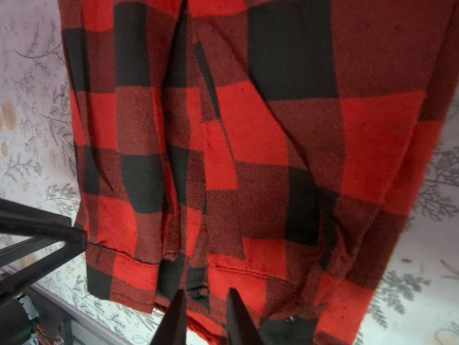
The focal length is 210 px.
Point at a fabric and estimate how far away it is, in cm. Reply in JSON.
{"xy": [258, 117], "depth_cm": 10.5}
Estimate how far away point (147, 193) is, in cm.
14.0
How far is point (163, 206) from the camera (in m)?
0.147
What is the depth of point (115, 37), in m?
0.119
